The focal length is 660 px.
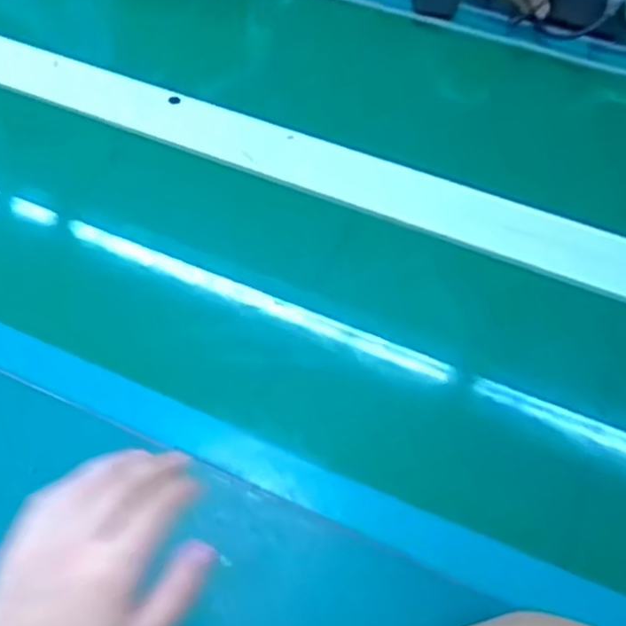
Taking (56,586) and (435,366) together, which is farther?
(435,366)

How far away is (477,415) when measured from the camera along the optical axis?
58.45 inches

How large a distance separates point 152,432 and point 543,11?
2.261ft

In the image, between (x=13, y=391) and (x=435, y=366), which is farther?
(x=435, y=366)

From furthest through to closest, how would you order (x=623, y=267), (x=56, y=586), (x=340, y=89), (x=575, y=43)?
1. (x=340, y=89)
2. (x=575, y=43)
3. (x=623, y=267)
4. (x=56, y=586)

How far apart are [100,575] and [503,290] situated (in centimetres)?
97.8

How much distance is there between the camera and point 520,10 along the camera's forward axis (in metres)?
0.91

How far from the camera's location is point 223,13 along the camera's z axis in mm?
1123

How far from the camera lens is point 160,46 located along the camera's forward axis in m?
1.22

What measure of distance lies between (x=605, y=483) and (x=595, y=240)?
64.8cm

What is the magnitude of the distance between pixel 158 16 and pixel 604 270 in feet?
2.56

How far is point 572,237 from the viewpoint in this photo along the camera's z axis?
2.711 ft

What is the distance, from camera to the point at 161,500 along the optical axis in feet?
1.12

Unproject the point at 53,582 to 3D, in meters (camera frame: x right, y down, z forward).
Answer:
(-0.128, 0.133, 0.297)

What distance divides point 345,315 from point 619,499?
666 millimetres

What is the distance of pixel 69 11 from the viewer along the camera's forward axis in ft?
4.00

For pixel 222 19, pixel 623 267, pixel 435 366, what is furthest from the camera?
pixel 435 366

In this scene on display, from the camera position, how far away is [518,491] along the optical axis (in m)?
1.45

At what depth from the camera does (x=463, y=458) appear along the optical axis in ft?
5.08

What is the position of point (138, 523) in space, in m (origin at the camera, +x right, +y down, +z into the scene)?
(-0.091, 0.110, 0.326)

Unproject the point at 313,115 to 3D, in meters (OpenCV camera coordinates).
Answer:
(-0.012, -0.353, 1.309)

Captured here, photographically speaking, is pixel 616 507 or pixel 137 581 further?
pixel 616 507

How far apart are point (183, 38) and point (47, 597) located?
1083mm
